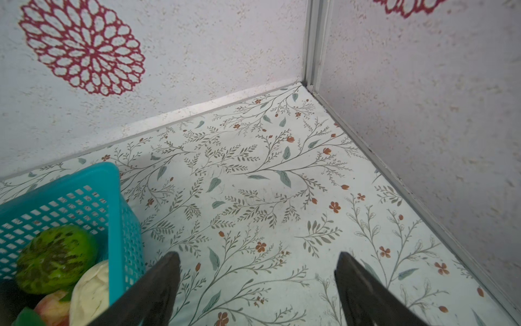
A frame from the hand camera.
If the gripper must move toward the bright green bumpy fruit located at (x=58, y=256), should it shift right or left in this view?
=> Left
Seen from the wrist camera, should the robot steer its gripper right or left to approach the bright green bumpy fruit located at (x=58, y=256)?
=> Left
